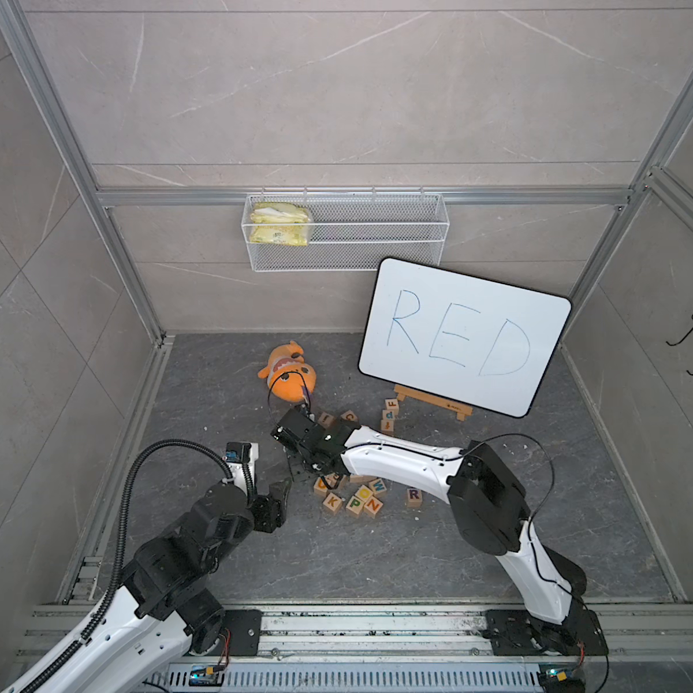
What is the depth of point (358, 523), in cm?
88.0
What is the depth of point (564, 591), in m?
0.640
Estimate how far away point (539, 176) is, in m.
0.919
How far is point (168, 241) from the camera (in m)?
1.041
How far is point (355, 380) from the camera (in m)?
1.119
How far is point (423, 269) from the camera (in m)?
0.934
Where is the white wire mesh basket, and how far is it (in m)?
(305, 230), 0.894 m
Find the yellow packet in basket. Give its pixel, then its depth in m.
(284, 224), 0.894 m
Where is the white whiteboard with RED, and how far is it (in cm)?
(430, 330), 97.3 cm
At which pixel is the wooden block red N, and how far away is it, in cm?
(373, 506), 87.5 cm
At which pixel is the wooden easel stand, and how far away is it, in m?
(462, 410), 1.010 m
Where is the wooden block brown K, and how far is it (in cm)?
(332, 501), 88.1 cm
